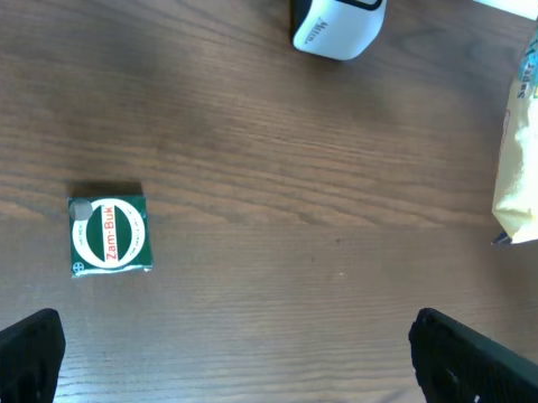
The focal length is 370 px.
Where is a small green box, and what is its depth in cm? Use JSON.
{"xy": [108, 218], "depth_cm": 29.5}
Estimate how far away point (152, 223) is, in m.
0.331
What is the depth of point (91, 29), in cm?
34.0
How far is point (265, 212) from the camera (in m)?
0.371
